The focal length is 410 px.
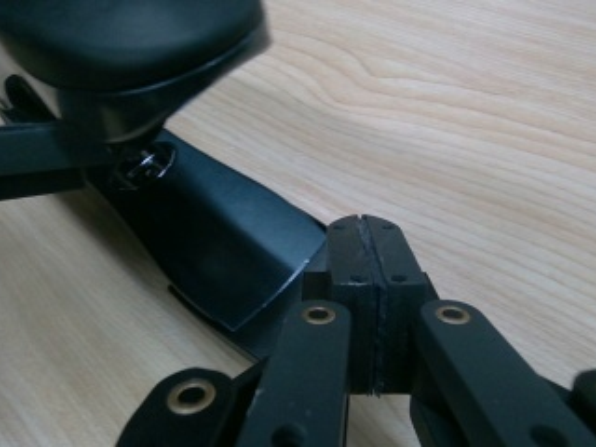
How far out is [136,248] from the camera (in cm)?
16.4

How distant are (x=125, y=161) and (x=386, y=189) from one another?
104mm

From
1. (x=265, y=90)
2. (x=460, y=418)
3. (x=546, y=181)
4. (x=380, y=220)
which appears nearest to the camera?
(x=460, y=418)

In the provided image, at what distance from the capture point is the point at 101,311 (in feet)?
0.491

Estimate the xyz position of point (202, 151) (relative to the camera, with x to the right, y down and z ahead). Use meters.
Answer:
(-0.040, -0.030, 0.174)

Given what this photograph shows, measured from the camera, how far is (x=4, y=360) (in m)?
0.146

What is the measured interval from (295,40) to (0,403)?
0.689ft

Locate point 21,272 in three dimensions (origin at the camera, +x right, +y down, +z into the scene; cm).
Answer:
(-11.0, 2.0, 16.8)

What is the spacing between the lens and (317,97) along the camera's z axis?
0.197 m

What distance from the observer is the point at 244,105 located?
0.670 feet

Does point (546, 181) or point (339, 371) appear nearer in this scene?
point (339, 371)

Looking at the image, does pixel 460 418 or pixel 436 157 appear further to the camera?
pixel 436 157

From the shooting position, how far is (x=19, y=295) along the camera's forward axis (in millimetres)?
162

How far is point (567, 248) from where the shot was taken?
12.8 cm

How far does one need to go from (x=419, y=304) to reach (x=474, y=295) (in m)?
0.065

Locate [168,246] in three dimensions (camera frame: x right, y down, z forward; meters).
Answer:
(-0.047, 0.009, 0.152)

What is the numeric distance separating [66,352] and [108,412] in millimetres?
29

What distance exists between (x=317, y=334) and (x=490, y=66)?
17.9 centimetres

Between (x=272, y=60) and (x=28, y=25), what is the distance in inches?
6.85

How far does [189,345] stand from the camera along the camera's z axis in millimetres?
136

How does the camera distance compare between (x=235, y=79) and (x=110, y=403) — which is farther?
(x=235, y=79)

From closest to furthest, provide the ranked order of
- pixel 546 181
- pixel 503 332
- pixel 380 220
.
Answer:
pixel 380 220 < pixel 503 332 < pixel 546 181

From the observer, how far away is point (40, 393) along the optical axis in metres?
0.136
